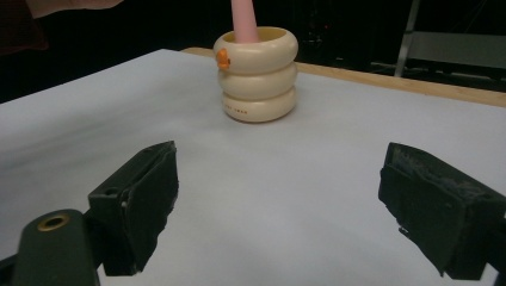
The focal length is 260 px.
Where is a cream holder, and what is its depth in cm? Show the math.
Location: (257, 74)
Opposite edges: (255, 42), (267, 120)
Apparent span = √((267 - 255)² + (120 - 42)²) = 79 px
True span ≈ 9.2 cm
Depth = focal length × true span / apparent span = 260 × 9.2 / 79 = 30.3 cm
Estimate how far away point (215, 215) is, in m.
0.220
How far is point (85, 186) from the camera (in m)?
0.264
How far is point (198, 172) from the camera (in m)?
0.266
